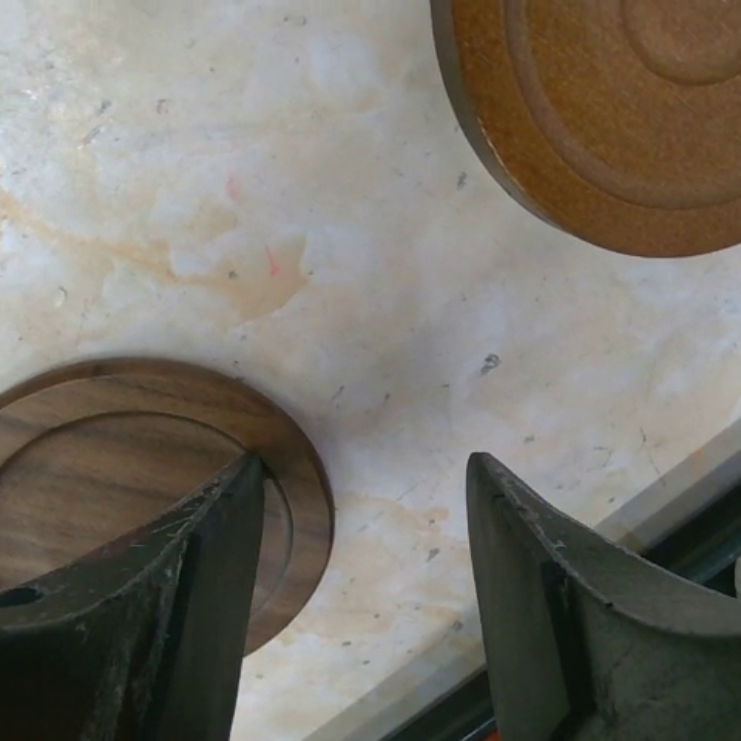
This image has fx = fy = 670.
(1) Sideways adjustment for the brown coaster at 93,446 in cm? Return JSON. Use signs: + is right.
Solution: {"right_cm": -5.8}
